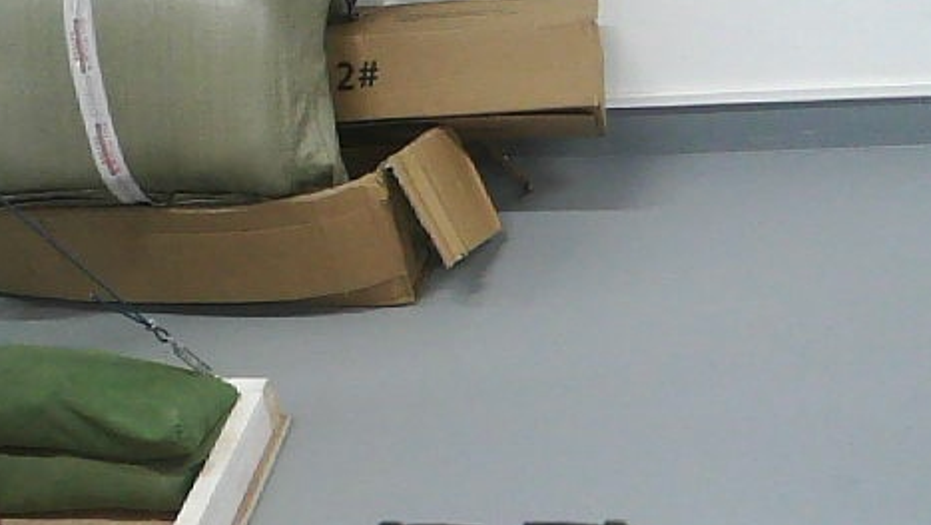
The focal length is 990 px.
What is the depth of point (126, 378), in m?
1.375
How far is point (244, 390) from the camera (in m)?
1.469
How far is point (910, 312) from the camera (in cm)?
161.4
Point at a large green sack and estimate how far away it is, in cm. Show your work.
Location: (92, 404)
Edge pixels: (74, 453), (82, 349)
Apparent span = sqrt((82 - 74)^2 + (453 - 349)^2) = 104 px
Physical span ≈ 15.3 cm
Depth = focal length * physical span / apparent span = 990 * 15.3 / 104 = 145.6 cm
